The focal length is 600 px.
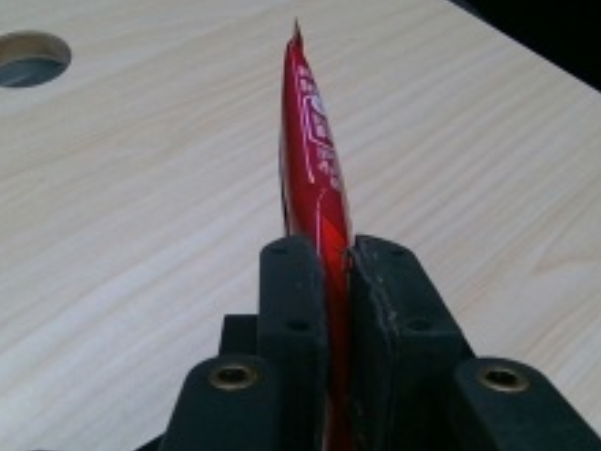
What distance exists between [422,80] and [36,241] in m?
0.224

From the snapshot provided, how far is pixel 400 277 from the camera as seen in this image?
0.090 metres

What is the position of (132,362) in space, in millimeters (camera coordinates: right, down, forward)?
(-62, 51, 215)

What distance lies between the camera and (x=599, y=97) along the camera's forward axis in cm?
35.6

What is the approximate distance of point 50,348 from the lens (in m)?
0.215

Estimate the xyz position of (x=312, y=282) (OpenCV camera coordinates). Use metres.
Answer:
(0.002, 0.009, 0.088)

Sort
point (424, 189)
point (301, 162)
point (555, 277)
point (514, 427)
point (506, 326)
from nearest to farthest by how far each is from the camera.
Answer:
1. point (514, 427)
2. point (301, 162)
3. point (506, 326)
4. point (555, 277)
5. point (424, 189)

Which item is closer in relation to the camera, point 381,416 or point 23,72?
point 381,416

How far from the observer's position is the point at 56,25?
340 millimetres

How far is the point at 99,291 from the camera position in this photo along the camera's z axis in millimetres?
233

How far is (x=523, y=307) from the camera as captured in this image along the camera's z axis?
0.252 meters

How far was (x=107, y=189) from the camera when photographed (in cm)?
26.7

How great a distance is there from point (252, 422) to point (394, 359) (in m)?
0.022

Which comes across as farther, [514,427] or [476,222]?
[476,222]

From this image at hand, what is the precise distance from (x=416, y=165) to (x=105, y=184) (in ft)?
0.494

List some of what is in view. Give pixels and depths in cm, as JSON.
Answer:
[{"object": "red sachet", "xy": [312, 135], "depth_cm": 11.3}]

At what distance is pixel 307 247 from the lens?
9.7 cm

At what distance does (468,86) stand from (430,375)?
11.78 inches
